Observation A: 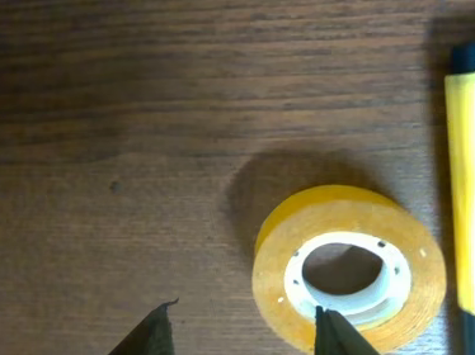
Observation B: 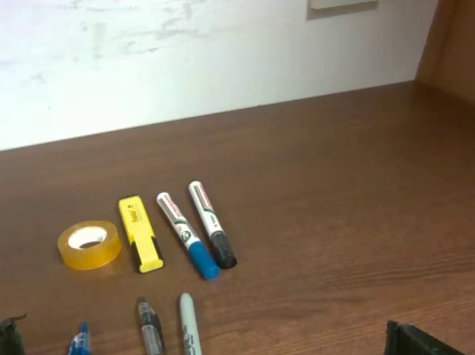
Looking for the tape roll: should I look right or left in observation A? Right.
